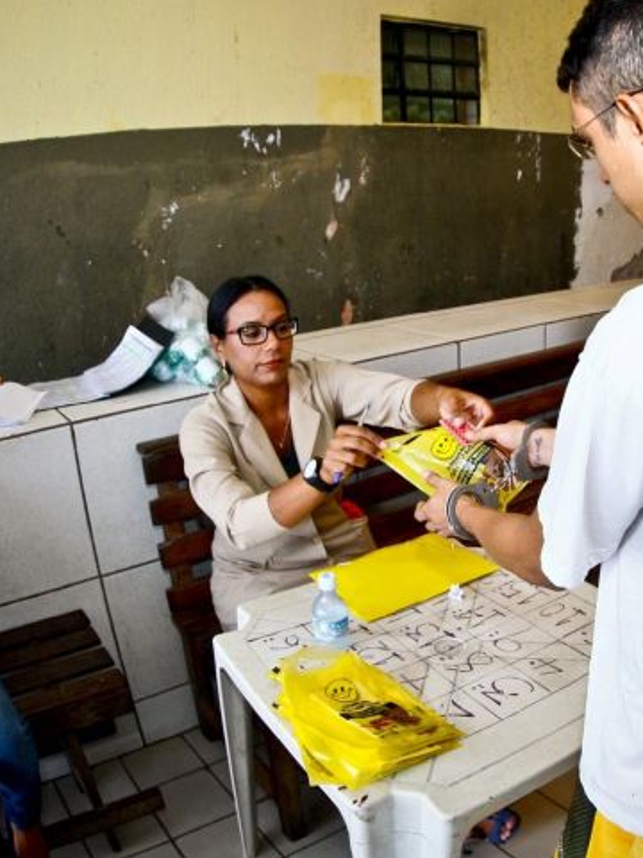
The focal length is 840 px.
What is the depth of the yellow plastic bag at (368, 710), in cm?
173.9
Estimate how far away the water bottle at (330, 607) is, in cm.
212.7
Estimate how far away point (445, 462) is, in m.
2.21
